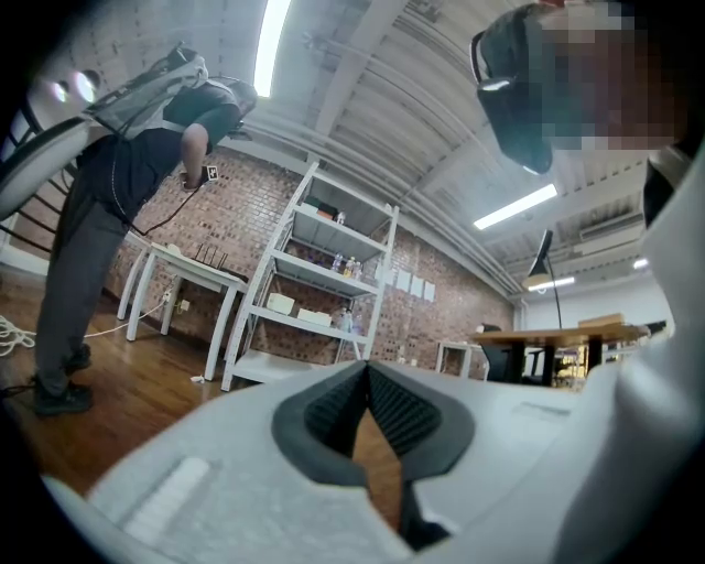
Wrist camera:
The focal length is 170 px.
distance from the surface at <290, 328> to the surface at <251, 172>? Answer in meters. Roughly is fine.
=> 1.89 m
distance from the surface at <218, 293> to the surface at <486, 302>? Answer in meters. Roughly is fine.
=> 4.56 m
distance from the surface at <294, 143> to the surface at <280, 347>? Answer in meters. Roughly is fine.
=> 2.36 m
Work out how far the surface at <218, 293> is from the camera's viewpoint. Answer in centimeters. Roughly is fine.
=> 129 cm
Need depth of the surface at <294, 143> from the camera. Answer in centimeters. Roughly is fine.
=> 165 cm
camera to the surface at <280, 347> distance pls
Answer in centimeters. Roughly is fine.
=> 145 cm
